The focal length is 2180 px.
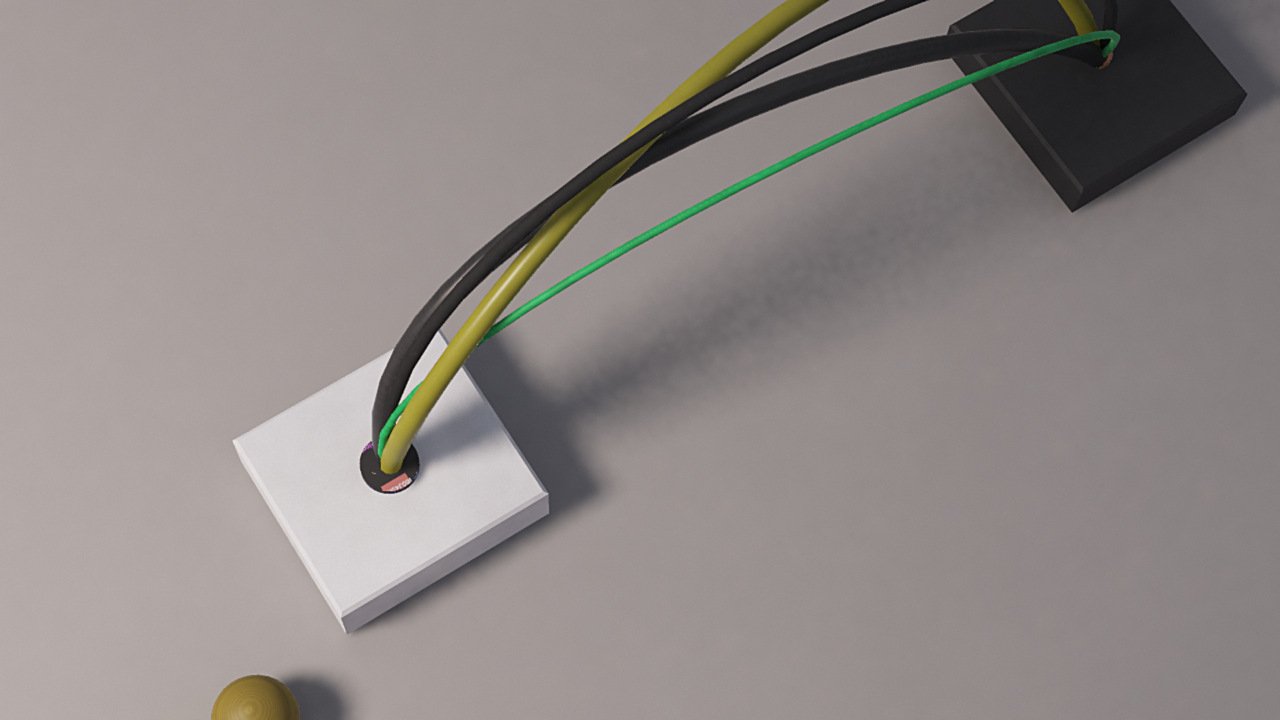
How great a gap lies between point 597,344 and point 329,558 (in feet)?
0.620

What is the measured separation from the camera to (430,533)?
42.50 inches

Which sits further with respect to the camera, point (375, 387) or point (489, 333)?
point (375, 387)

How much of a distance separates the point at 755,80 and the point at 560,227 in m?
0.285

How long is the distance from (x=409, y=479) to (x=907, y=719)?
27.7cm

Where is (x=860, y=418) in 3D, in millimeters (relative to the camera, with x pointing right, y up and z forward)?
(116, -31, 1149)

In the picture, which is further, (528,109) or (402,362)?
(528,109)

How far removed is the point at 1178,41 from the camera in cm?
120.7

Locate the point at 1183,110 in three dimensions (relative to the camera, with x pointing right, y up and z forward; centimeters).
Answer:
(29.7, 13.7, 119.1)

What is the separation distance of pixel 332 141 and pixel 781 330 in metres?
0.268

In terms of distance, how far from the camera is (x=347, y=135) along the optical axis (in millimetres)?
1199

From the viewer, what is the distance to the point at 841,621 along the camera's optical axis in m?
1.108

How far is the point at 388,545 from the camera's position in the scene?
107.7 centimetres

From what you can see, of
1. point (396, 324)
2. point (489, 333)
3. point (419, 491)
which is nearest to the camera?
point (489, 333)

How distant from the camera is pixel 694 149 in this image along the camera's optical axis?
1204mm

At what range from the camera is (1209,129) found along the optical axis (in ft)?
3.988

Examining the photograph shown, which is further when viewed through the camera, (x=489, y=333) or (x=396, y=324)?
(x=396, y=324)

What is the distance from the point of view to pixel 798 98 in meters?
1.012

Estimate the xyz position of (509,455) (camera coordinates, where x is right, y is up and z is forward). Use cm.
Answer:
(-6.6, -4.8, 109.6)

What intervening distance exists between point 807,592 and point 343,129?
1.184 ft

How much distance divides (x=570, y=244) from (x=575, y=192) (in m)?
0.222

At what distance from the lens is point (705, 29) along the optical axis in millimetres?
1231

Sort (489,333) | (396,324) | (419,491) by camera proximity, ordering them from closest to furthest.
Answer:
1. (489,333)
2. (419,491)
3. (396,324)
